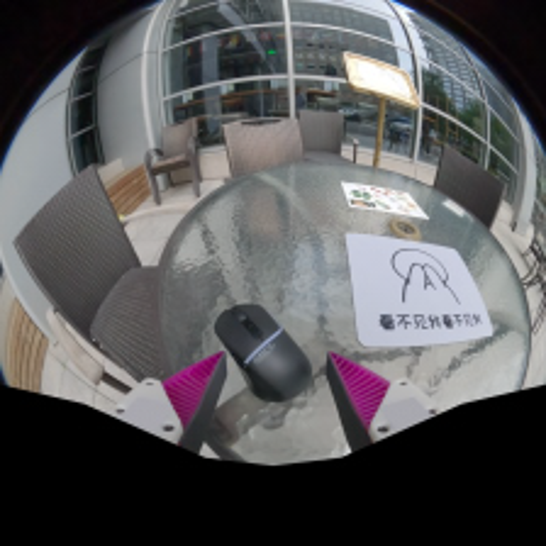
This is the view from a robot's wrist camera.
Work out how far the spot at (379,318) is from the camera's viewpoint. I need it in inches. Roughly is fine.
9 inches.

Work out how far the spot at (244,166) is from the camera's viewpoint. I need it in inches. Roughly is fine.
46 inches.

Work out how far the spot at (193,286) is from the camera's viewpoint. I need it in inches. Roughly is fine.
11 inches.

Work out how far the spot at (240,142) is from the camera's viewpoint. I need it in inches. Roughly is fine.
43 inches.

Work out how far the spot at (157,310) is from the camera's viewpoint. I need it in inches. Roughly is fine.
10 inches.

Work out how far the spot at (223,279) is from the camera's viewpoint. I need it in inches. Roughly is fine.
12 inches.

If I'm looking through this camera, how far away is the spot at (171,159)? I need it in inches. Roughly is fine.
84 inches.

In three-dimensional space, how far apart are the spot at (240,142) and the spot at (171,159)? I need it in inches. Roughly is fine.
63 inches.

